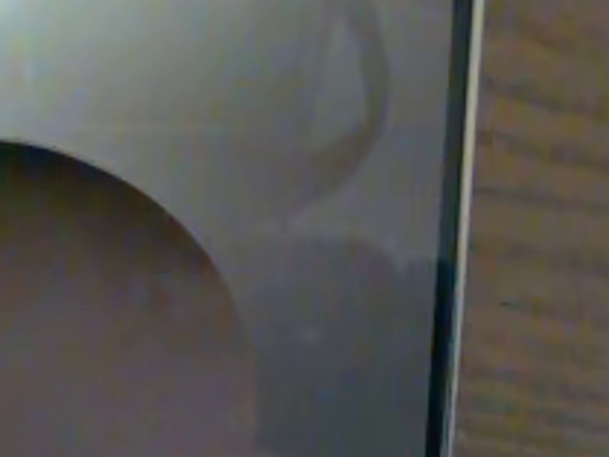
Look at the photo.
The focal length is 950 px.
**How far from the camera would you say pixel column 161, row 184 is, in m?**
around 0.072 m

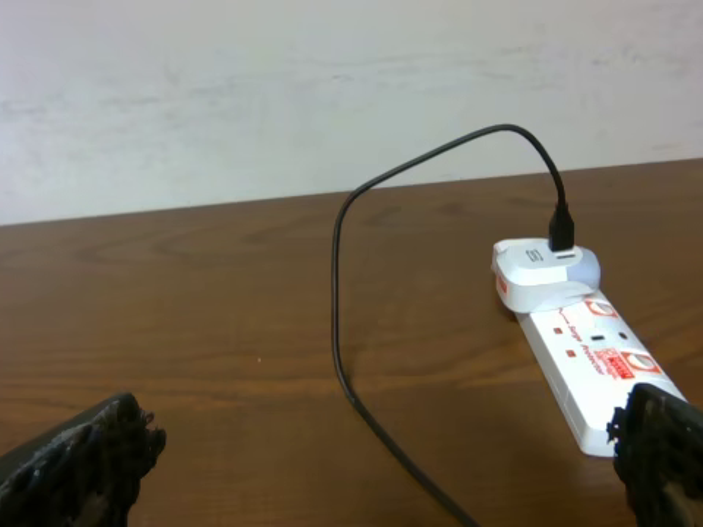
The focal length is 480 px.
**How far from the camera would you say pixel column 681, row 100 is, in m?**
around 0.553 m

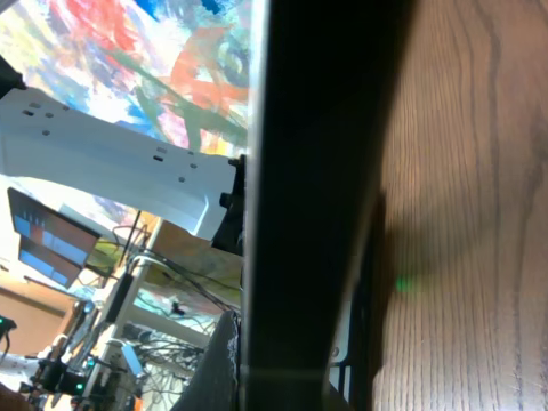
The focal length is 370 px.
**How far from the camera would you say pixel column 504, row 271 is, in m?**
around 0.276 m

